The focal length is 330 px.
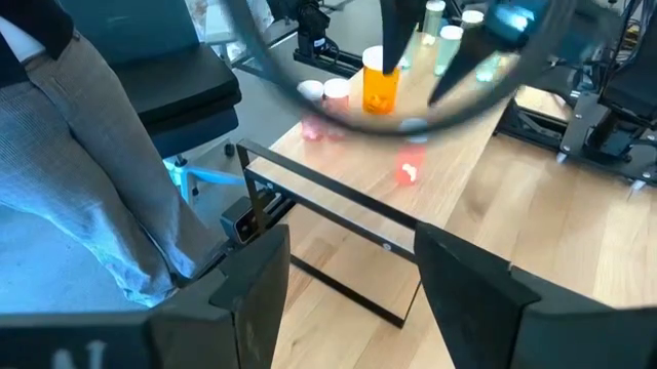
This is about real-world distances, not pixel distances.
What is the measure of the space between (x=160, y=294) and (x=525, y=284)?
49.18 inches

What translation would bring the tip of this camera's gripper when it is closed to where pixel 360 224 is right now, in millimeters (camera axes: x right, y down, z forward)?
(19, 17, 177)

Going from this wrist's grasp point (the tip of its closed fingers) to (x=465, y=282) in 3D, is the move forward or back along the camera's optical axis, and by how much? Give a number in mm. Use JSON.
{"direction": "back", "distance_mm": 33}

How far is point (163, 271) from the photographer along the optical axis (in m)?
1.073

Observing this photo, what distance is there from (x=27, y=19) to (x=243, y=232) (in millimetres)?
506

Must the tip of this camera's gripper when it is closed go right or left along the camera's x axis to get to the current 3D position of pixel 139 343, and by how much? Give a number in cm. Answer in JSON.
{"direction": "left", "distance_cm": 3.0}

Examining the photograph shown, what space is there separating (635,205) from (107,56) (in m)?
1.494

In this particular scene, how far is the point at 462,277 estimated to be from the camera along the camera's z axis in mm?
78

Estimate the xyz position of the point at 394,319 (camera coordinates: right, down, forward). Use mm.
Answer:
(77, 154, 375)

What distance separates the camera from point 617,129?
491 millimetres

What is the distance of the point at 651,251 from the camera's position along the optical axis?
427 mm

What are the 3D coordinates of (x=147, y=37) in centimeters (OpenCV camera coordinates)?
(-64.2, -52.4, 117.3)

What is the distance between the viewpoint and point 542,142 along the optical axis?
1.832ft

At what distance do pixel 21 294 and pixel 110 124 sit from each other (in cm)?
97.2

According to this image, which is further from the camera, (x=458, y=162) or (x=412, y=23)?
(x=458, y=162)

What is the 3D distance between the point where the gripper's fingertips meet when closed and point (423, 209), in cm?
20.2

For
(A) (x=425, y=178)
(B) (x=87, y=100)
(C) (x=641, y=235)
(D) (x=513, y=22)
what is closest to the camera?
(D) (x=513, y=22)

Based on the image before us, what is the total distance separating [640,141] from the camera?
0.522 meters

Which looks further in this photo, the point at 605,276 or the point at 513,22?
the point at 605,276

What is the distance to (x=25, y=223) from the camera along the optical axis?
4.688 ft

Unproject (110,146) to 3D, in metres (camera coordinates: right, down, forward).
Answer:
(-0.482, -0.084, 0.731)

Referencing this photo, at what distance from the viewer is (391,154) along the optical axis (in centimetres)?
34.9

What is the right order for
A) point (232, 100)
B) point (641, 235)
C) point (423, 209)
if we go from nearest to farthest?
point (423, 209) → point (641, 235) → point (232, 100)

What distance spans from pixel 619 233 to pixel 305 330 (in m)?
0.441

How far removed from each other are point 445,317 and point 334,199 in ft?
0.726

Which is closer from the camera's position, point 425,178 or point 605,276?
point 425,178

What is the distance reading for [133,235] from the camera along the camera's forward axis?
2.974ft
